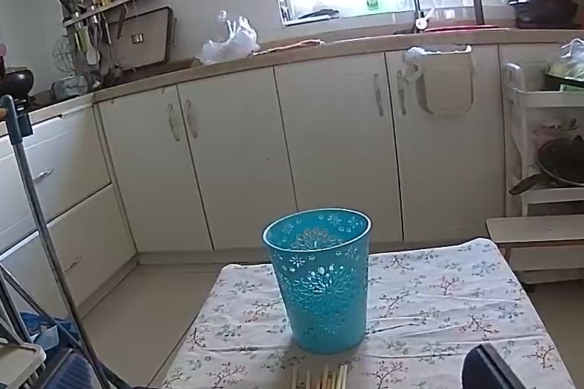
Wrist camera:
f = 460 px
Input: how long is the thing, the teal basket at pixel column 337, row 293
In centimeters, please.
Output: 19.5 cm
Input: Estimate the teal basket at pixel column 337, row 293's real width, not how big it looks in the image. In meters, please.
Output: 0.110 m
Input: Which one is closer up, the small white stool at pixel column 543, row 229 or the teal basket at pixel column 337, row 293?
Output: the teal basket
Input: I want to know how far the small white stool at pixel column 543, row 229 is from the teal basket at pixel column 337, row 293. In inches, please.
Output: 34.8 in
